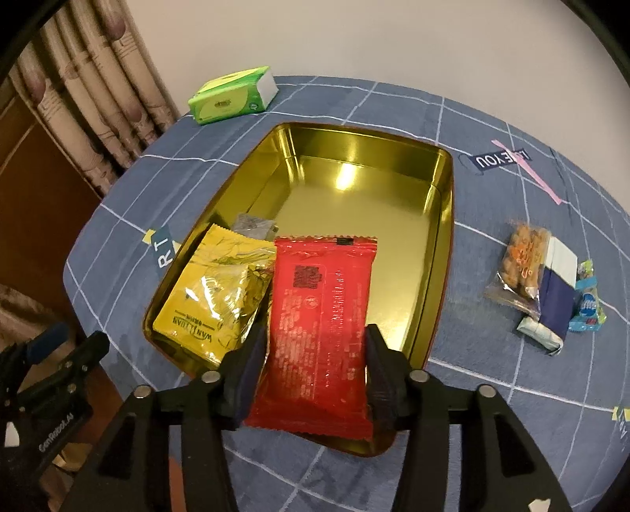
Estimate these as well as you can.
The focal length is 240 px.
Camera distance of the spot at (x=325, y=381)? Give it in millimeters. 102 millimeters.
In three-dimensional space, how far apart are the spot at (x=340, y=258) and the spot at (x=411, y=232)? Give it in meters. 0.096 meters.
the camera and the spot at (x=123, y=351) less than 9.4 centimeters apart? No.
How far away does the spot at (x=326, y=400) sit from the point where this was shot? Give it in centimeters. 9.8 centimeters.
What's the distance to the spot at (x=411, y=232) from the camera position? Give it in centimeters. 19.5 centimeters.
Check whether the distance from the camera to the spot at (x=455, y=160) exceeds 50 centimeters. No.
